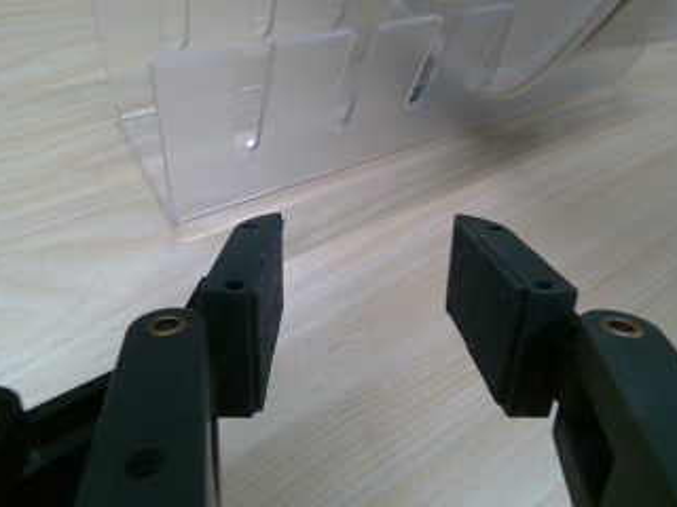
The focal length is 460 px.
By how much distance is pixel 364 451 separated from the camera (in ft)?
0.461

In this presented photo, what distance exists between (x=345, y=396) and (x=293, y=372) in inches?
0.74

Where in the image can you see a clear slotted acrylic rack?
[290, 117]

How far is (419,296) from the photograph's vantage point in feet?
0.579

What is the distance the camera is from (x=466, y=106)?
0.225 m

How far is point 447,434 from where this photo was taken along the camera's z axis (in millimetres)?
148

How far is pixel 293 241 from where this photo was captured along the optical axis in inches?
7.08

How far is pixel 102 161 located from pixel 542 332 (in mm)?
175

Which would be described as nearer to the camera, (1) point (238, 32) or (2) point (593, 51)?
(2) point (593, 51)

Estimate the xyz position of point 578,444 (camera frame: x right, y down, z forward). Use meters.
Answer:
(0.038, 0.030, 0.071)

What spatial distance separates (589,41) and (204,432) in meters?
0.152

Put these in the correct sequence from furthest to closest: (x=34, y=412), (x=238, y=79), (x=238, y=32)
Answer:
(x=238, y=32)
(x=238, y=79)
(x=34, y=412)

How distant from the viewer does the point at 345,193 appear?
0.200 metres

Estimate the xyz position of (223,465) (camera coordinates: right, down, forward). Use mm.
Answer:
(-33, 60, 130)

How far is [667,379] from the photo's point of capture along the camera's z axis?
0.061 m

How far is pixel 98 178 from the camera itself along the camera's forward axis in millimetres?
180

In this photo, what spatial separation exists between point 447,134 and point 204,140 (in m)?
0.134

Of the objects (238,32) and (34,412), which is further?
(238,32)
